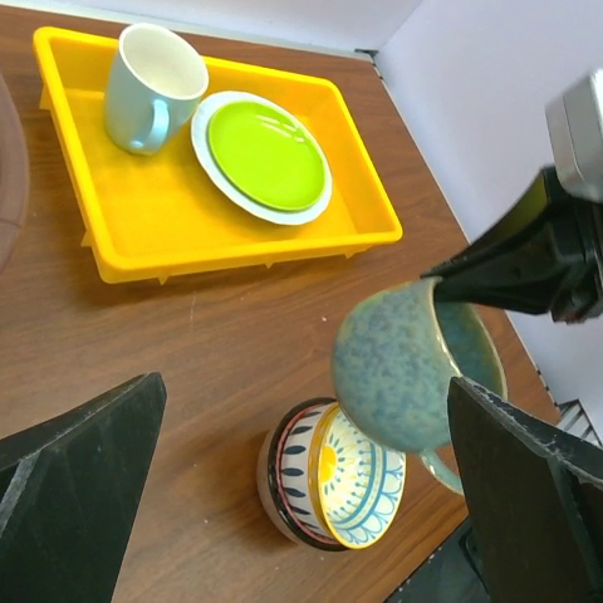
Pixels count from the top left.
[request] Suppose the photo is turned upside down. Does the mug at pixel (403, 371) end up nearer the top than the white cup at pixel (146, 88)?
[reply] yes
[request] With two side-by-side cameras at this spot, which would have the smaller pixel offset between views: the mug at pixel (403, 371) or the white cup at pixel (146, 88)?
[reply] the white cup
[request] If the arm reached for the image centre instead of the white cup at pixel (146, 88), which way would it need to shift to reach the white cup at pixel (146, 88), left or right?
[reply] left
[request] Suppose the frame were flipped horizontally; would the mug at pixel (403, 371) then be leftward of the white cup at pixel (146, 88)?
[reply] yes
[request] The mug at pixel (403, 371) should sit in the middle of the final image. Trimming is not allowed, only adding canvas: which side, right or left?
[reply] right
[request] Sliding a ruler held flat across the picture from its top edge downward, which of the mug at pixel (403, 371) or the white cup at pixel (146, 88) does the ruler reach first?
[reply] the white cup
